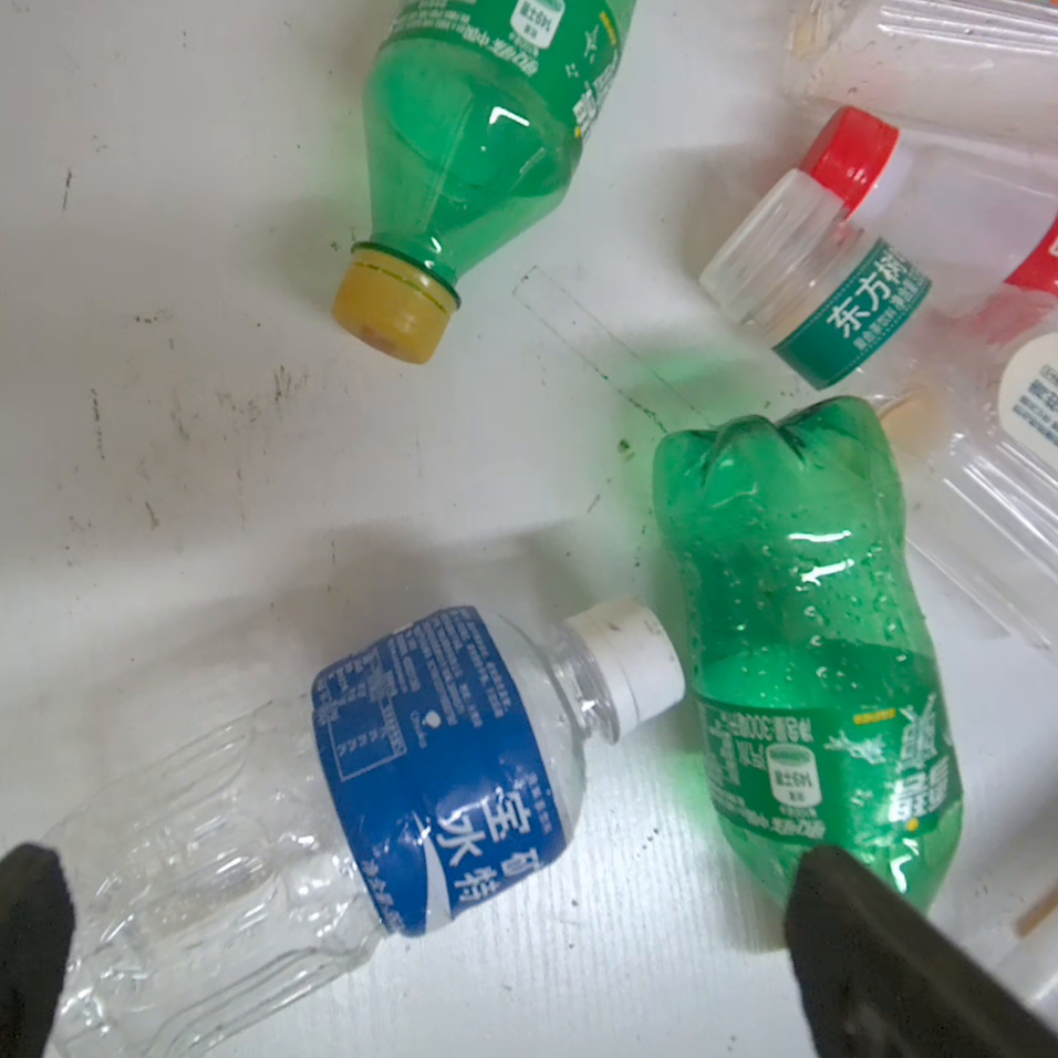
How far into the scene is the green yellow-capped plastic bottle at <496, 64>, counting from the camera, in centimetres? 17.7
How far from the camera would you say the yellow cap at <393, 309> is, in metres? 0.188
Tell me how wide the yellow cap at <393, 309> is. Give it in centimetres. 2.9
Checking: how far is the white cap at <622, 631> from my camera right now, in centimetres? 19.0
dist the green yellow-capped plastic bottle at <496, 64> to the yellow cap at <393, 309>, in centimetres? 5.9
